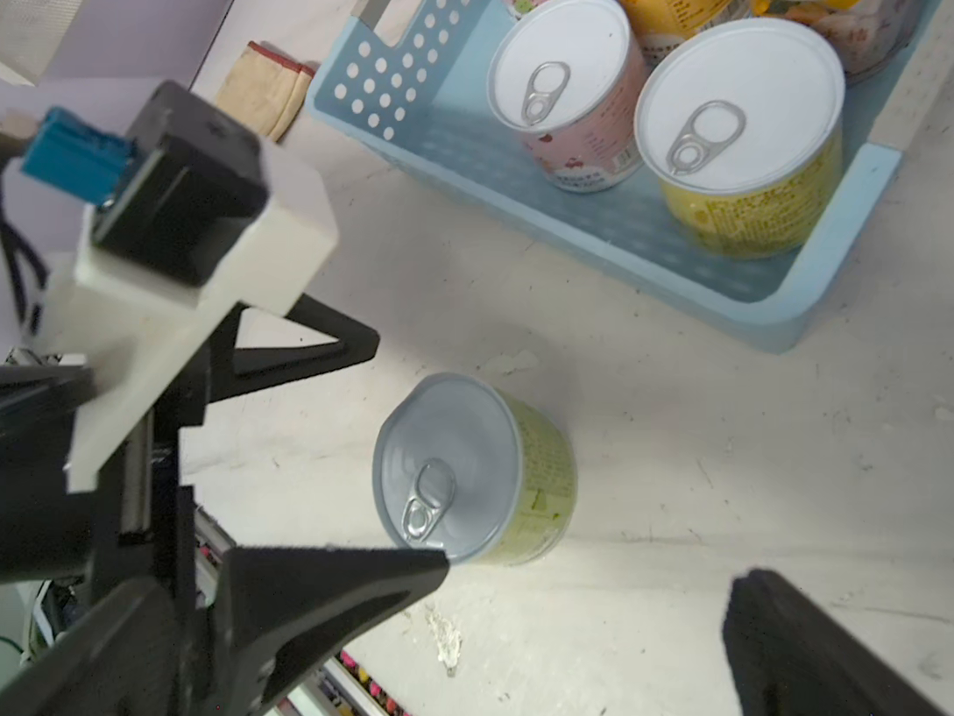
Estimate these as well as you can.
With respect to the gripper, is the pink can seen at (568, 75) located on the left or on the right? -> right
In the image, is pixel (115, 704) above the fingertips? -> no
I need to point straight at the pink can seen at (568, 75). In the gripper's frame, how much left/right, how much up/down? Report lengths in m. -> right 0.058 m / up 0.039 m
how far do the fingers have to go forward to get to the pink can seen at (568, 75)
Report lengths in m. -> approx. 0.234 m
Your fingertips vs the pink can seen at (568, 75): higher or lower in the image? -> lower
